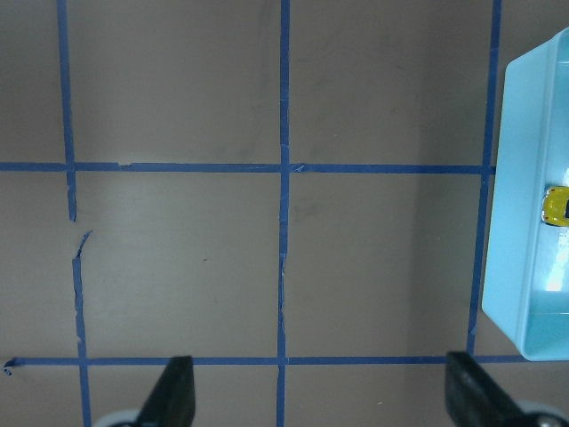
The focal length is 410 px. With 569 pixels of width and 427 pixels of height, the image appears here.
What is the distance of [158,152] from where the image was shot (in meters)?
0.470

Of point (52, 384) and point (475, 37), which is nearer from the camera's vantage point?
point (475, 37)

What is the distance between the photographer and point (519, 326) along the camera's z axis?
41.4 cm

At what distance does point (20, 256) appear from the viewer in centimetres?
48.4

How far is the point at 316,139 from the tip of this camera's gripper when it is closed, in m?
0.345

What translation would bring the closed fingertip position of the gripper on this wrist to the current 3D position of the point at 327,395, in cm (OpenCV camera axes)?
(3.7, 17.5, 36.4)

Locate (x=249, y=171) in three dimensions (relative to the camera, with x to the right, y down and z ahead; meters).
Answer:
(-0.047, -0.046, 0.477)

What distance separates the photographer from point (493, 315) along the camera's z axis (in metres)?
0.474

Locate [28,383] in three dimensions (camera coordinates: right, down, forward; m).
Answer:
(-0.326, 0.216, 0.510)

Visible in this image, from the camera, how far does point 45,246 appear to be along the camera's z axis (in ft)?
1.586

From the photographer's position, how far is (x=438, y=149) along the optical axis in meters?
0.479

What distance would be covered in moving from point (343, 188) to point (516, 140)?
0.190m

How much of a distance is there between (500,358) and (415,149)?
0.289 m

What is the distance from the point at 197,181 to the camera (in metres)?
0.477

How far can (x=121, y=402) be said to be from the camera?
51.7 centimetres

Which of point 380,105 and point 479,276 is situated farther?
point 479,276

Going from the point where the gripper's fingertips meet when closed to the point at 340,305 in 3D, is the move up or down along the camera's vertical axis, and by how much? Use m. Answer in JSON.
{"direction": "down", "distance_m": 0.057}

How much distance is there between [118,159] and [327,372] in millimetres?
361

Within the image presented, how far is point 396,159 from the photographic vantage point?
1.573ft

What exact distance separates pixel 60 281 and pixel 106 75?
0.248 meters

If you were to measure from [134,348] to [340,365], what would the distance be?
0.256m

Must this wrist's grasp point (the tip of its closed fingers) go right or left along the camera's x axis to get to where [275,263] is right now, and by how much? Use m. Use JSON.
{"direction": "left", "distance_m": 0.029}

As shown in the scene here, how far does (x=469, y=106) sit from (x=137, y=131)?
38.1cm

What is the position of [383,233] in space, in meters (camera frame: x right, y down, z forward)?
(0.112, 0.027, 0.493)
